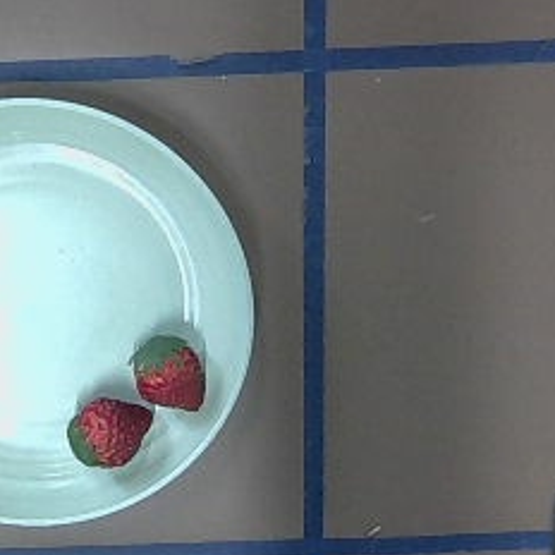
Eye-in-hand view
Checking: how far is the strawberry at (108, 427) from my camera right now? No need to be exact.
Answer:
50 centimetres
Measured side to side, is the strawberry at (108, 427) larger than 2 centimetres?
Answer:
yes
